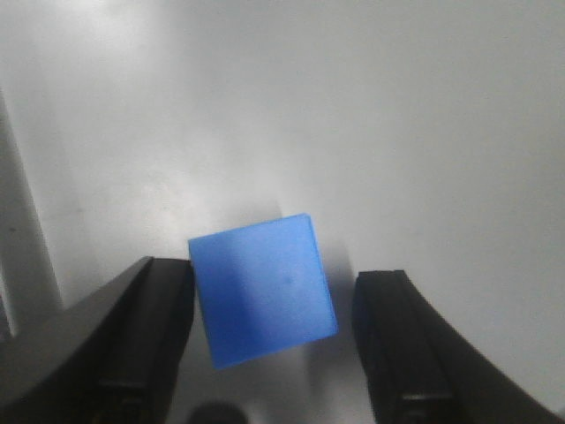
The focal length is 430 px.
real distance pixel column 134, row 397 to pixel column 379, row 275:
6.4 cm
depth of pixel column 134, row 397:
7.7 cm
range to pixel column 452, row 203:
18.3 cm
more remote of pixel column 112, row 54 and pixel column 544, row 86:
pixel column 544, row 86
dist pixel column 112, row 54 to pixel column 452, row 203:
14.5 cm
